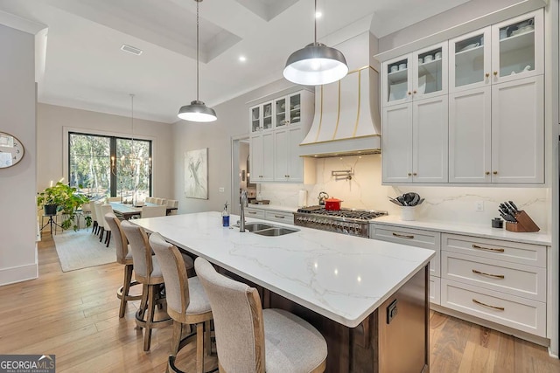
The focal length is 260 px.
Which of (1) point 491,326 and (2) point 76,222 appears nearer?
(1) point 491,326

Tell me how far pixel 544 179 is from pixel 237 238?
8.47 ft

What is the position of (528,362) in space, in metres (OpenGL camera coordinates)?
(1.86, -1.33, -1.94)

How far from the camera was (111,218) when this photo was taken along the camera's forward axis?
237 cm

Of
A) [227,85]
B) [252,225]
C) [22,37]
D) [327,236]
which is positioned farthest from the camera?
[227,85]

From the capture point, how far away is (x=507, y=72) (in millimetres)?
2346

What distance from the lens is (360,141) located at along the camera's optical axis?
3168 millimetres

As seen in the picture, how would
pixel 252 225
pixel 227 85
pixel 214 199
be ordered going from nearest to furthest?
pixel 252 225
pixel 227 85
pixel 214 199

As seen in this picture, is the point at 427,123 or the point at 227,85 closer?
the point at 427,123

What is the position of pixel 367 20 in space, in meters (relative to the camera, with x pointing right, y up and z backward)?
(1.04, 2.00, -3.10)

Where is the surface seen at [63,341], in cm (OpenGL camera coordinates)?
(-180, -129, -215)

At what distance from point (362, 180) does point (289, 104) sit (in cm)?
167

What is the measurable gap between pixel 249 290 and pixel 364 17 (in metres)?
3.42

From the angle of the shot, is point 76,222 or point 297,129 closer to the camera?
point 297,129

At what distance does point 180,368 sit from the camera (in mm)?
1883

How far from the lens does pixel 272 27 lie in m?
3.27

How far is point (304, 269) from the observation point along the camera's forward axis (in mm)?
1380

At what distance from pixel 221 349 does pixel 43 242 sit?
6.22m

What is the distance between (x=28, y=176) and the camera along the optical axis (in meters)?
3.42

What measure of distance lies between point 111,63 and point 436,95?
4.81m

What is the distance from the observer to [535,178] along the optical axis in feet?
7.14

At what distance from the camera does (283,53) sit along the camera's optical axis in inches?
156

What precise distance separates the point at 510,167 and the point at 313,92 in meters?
2.67
